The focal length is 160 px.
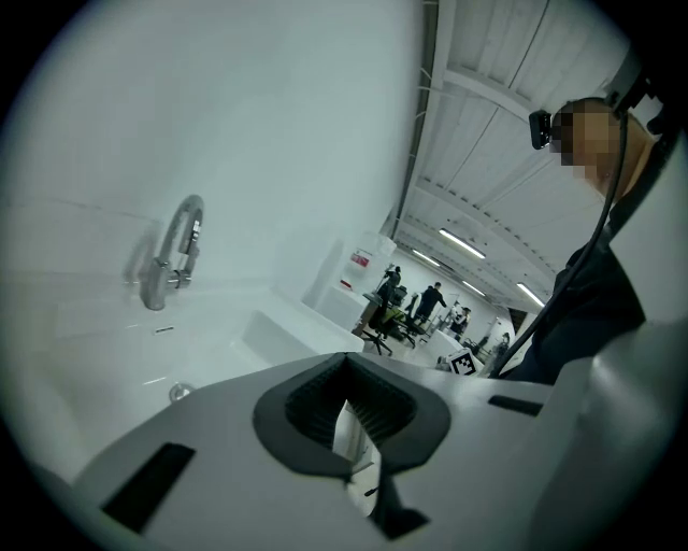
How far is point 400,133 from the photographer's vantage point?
46.77 inches

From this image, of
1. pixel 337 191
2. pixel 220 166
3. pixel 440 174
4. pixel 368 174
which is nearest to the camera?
pixel 220 166

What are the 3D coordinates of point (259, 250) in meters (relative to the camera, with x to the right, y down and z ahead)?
(-0.320, -0.097, 0.575)

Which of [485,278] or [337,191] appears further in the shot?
[485,278]

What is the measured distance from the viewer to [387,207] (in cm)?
244.4

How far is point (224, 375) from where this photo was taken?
1.145 ft

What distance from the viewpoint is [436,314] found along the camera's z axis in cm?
430.9

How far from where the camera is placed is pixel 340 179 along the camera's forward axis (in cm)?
80.6

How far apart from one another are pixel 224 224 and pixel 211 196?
9.2 centimetres

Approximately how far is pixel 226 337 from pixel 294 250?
1.642ft

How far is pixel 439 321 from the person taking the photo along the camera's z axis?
418.6 cm

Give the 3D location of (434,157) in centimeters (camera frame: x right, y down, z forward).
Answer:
(130.3, -170.2, 186.9)

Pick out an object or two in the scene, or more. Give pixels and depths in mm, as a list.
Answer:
- basin (248, 334): 488 mm

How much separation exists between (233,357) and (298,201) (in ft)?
2.01

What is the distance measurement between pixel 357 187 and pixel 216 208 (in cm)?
95.0

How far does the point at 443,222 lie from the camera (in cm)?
343.2

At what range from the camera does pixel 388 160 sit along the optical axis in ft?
4.34

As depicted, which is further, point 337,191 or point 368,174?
point 368,174
